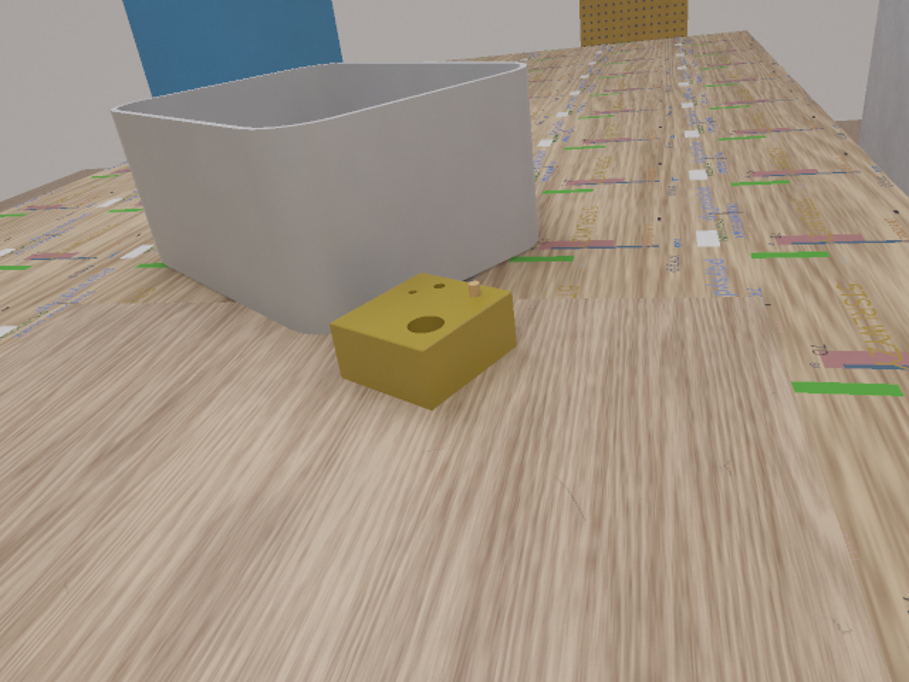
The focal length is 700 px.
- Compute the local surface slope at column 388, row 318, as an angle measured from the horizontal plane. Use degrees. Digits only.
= 0
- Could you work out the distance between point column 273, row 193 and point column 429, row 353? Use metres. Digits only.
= 0.129
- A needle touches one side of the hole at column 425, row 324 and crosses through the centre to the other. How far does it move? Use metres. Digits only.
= 0.017
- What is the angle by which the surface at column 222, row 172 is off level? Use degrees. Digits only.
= 90
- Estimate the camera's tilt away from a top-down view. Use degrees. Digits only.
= 62
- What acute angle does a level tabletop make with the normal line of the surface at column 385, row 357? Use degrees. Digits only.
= 0
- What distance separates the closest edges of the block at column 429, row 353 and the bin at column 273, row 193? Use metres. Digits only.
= 0.027
